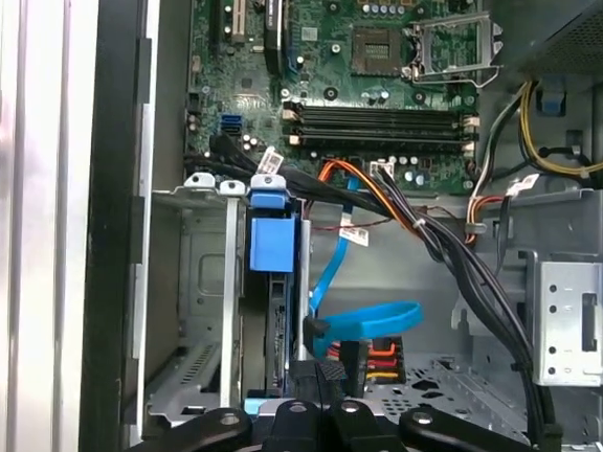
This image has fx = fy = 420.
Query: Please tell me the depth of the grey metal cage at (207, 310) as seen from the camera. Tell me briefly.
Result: About 35.7 cm from the camera.
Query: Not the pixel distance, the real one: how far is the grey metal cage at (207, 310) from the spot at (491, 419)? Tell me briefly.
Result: approx 22.5 cm
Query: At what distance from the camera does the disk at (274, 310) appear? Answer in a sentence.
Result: I'd say 21.1 cm.
